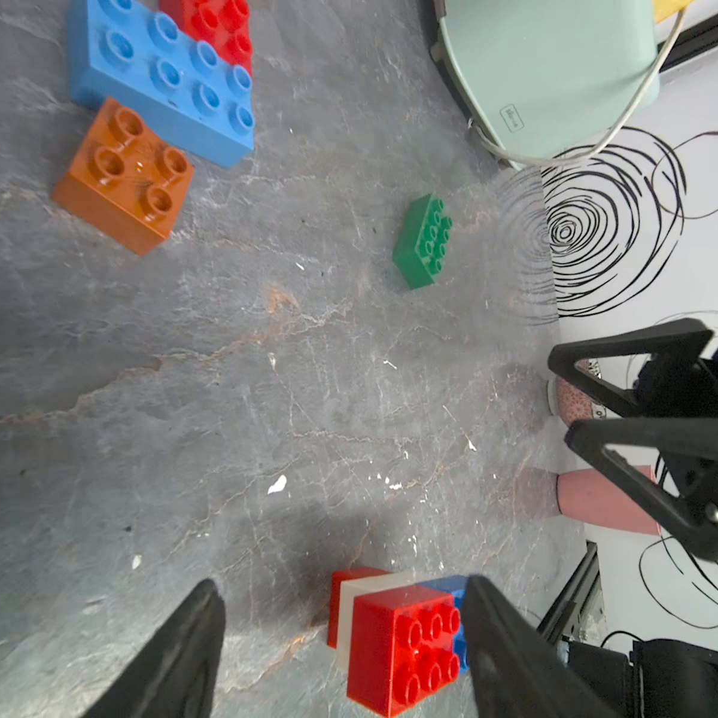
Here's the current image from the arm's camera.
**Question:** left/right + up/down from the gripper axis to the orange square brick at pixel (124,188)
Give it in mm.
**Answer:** Move 69 mm to the left and 77 mm up.

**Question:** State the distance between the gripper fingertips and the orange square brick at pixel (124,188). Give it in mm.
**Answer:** My estimate: 128 mm.

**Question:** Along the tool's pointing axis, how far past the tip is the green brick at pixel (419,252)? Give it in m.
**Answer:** Roughly 0.220 m ahead of the tips.

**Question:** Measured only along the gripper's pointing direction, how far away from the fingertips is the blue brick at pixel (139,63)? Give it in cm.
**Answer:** 10.4 cm more.

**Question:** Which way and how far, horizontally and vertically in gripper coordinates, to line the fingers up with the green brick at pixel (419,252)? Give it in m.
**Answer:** In the gripper frame, pointing the fingers straight at the green brick at pixel (419,252) calls for a shift of 0.055 m to the right and 0.026 m up.

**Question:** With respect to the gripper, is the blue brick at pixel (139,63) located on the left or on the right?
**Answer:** Left, as far as I can tell.

